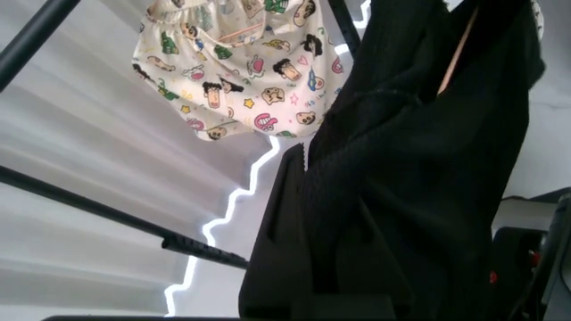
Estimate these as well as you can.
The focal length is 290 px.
- the camera and pixel (132,137) more than 2200 mm apart?
- No.
- How far from the camera would you say pixel (229,36) is in millimeters?
- Roughly 558 mm.
- Could you estimate how far pixel (54,111) is from the camera in millimeters?
- Roughly 854 mm.
- Would you say pixel (86,222) is behind pixel (175,259), depth-wise, from the camera's view?
- No.
- What's the depth to pixel (194,110) in millimeters?
- Roughly 729 mm.
